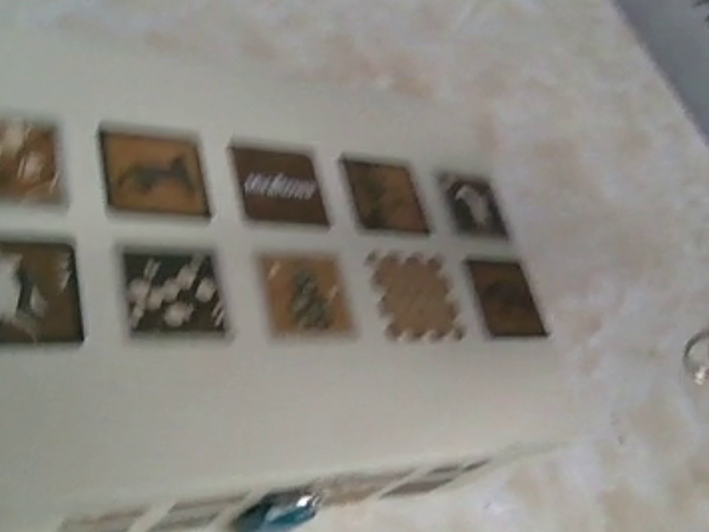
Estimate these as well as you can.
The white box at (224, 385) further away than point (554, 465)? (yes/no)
no
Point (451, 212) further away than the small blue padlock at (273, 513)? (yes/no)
yes
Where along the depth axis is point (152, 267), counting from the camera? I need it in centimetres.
27 cm
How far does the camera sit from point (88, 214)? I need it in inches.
10 in
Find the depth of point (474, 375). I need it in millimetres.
315 mm
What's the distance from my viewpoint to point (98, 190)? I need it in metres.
0.27 m
